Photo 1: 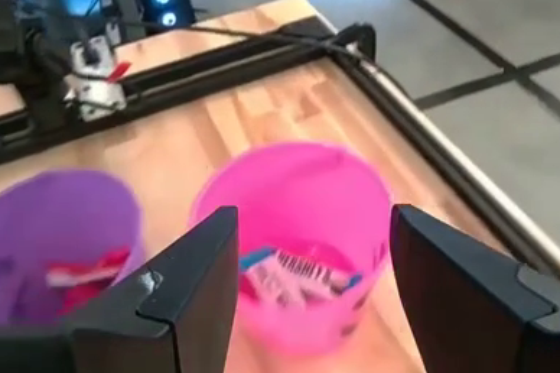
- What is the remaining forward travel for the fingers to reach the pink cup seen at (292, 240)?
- 28.4 cm
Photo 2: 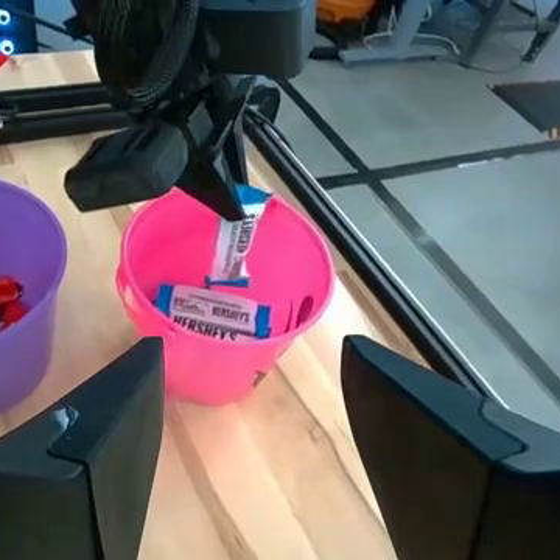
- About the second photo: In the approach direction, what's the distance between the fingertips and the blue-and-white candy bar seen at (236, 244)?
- 26.2 cm
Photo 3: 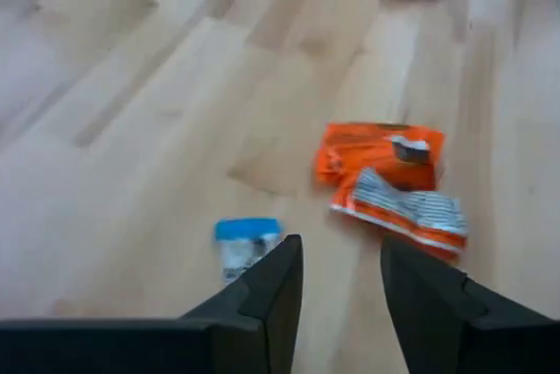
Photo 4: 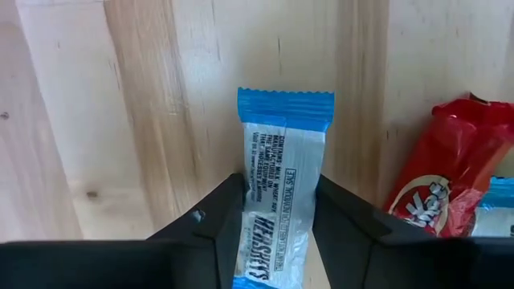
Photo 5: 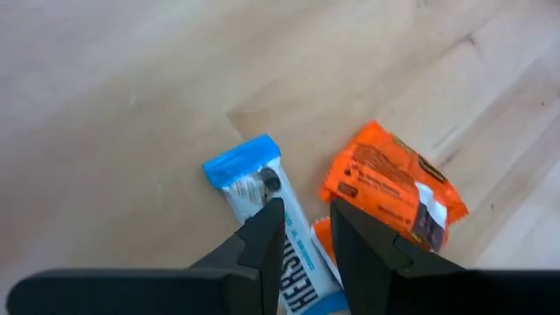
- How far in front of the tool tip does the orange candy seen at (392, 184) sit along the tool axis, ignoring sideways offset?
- 3.0 cm
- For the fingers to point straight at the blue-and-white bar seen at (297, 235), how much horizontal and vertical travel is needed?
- 0.4 cm to the left / 2.1 cm down
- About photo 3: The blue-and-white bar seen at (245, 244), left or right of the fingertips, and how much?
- 4.5 cm to the left
